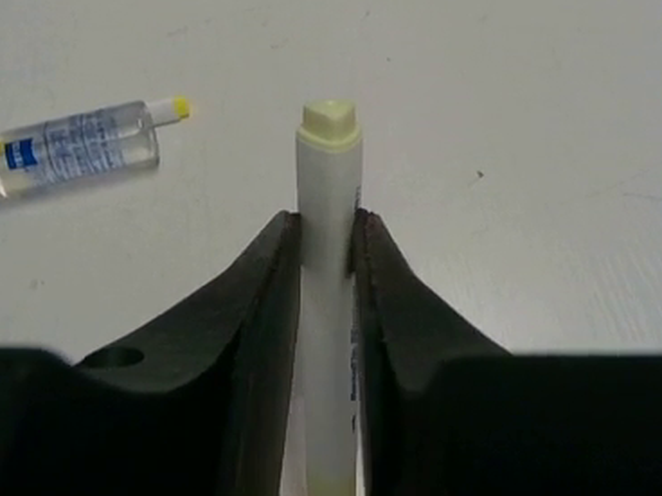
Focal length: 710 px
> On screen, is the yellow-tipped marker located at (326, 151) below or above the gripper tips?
above
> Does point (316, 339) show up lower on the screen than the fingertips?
yes
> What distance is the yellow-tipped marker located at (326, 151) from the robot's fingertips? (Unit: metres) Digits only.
0.018
